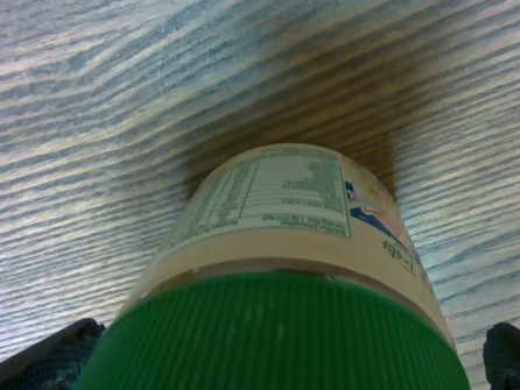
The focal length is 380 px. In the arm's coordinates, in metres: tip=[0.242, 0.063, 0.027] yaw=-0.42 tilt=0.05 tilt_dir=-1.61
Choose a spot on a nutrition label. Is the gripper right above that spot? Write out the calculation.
Nutrition label: pixel (278, 190)
Where the gripper would land: (302, 256)
Offset right in the image ≈ -0.005 m
Offset up in the image ≈ 0.039 m
Image right, in the arm's axes = (cos(yaw), sin(yaw)) = (cos(-0.42), sin(-0.42)) = (0.913, -0.408)
Image up, in the arm's axes = (-sin(yaw), cos(yaw)) = (0.408, 0.913)
Move = offset right × image right + offset up × image up = -0.005 × (0.913, -0.408) + 0.039 × (0.408, 0.913) = (0.011, 0.038) m
New position = tip + move = (0.242, 0.063) + (0.011, 0.038) = (0.253, 0.101) m
Distance to move = √(0.011² + 0.038²) = 0.040 m
Lined up (within 0.02 m)? 0.040 ≥ 0.02, so no
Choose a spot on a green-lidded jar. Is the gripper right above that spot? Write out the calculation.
Green-lidded jar: pixel (280, 319)
Where the gripper would land: (302, 256)
Offset right in the image ≈ -0.003 m
Offset up in the image ≈ 0.037 m (as if seen from straight overhead; perspective puts the point's pixel below the landing spot)
Image right, in the arm's axes = (cos(yaw), sin(yaw)) = (cos(-0.42), sin(-0.42)) = (0.913, -0.408)
Image up, in the arm's axes = (-sin(yaw), cos(yaw)) = (0.408, 0.913)
Move = offset right × image right + offset up × image up = -0.003 × (0.913, -0.408) + 0.037 × (0.408, 0.913) = (0.012, 0.035) m
New position = tip + move = (0.242, 0.063) + (0.012, 0.035) = (0.254, 0.098) m
Distance to move = √(0.012² + 0.035²) = 0.037 m
Lined up (within 0.02 m)? 0.037 ≥ 0.02, so no
